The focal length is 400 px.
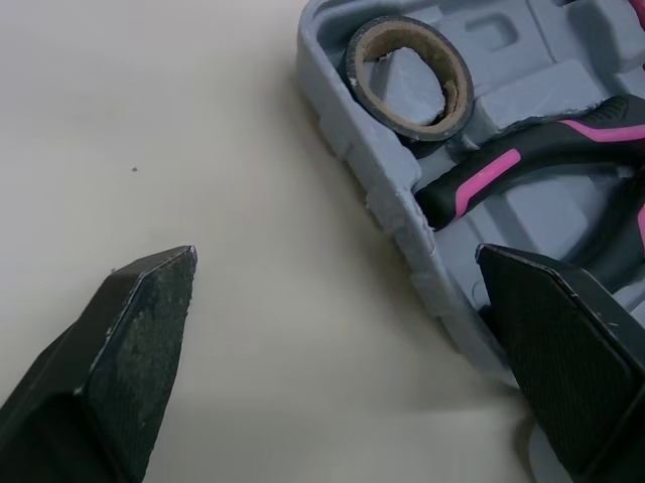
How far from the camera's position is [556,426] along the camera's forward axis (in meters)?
0.070

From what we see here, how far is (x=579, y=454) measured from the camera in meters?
0.065

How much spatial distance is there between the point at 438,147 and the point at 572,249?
5.2 cm

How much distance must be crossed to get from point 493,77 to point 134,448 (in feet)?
0.455

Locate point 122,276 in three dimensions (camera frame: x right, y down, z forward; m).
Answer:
(-0.035, 0.006, 0.070)

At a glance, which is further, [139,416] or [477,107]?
[477,107]

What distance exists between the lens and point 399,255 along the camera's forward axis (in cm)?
11.4

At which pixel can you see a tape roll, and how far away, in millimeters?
(408, 75), 109 millimeters

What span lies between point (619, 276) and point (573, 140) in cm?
4.1

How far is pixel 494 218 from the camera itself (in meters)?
0.119

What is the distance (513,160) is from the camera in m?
0.110

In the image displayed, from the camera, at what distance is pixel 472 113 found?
4.50 inches

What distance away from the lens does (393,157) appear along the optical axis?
9.8cm

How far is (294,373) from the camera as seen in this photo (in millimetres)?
98

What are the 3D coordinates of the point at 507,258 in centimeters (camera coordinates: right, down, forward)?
(3.9, 0.4, 8.4)

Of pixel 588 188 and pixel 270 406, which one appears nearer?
pixel 270 406

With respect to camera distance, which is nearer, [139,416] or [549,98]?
[139,416]
